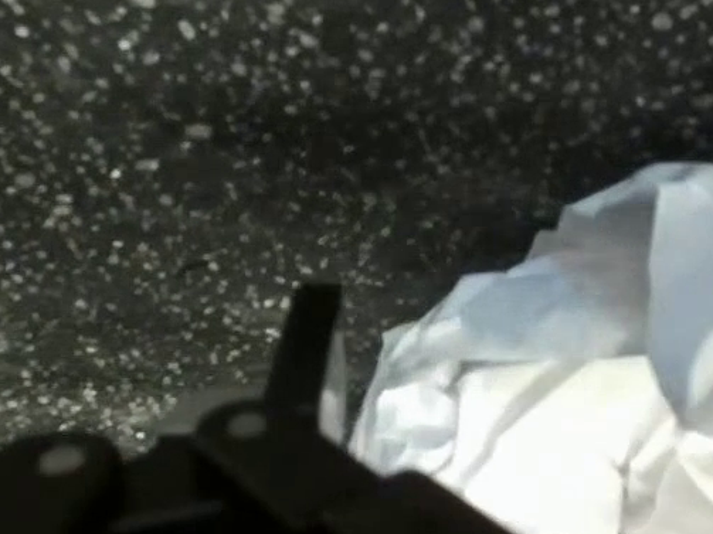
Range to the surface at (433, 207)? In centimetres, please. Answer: It's 18.5 cm away.
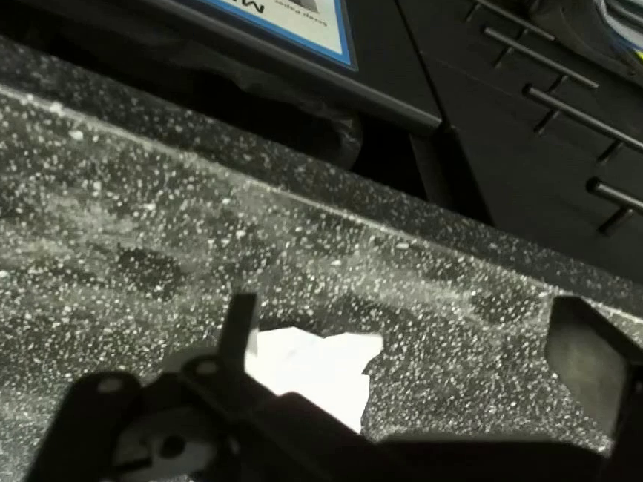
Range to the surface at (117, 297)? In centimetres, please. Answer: It's 27.2 cm away.
